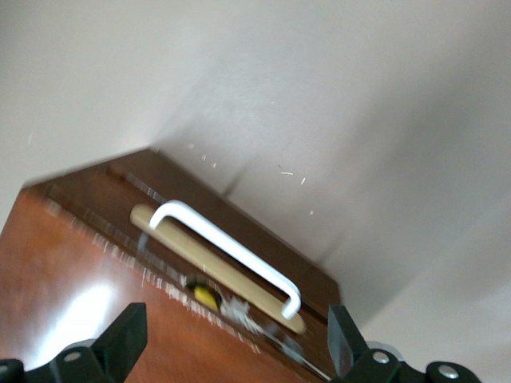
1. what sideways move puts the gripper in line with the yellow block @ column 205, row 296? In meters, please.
left by 0.035 m
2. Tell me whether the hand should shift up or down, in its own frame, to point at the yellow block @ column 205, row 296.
down
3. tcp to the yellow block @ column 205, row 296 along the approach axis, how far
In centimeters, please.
9.9 cm
